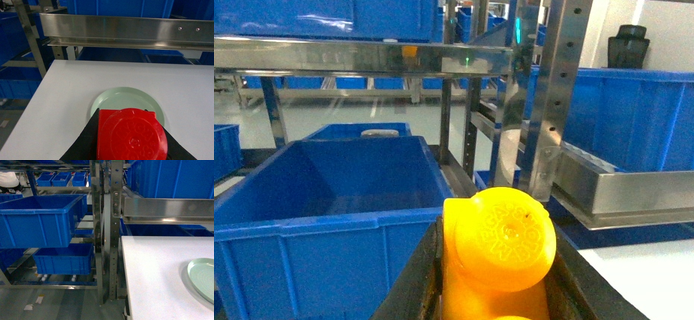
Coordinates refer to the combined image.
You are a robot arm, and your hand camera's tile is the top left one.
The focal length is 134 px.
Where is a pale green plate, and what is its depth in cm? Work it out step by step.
Pixel: (125, 98)
Opposite edges: (95, 100), (160, 108)
Size in pixels = √((160 - 95)² + (108 - 100)²) = 65 px
True size ≈ 18.1 cm
Depth = focal length · true size / size in pixels = 134 · 18.1 / 65 = 37.3 cm
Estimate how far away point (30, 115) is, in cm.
34.1
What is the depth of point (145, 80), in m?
0.47
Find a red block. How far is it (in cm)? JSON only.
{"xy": [131, 135], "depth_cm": 6.2}
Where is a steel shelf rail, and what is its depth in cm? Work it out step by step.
Pixel: (127, 31)
Opposite edges: (126, 47), (127, 17)
Size in pixels = √((127 - 126)² + (47 - 17)²) = 30 px
True size ≈ 9.3 cm
Depth = focal length · true size / size in pixels = 134 · 9.3 / 30 = 41.5 cm
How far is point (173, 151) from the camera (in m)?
0.07
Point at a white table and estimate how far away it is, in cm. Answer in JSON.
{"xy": [66, 90], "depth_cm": 41.2}
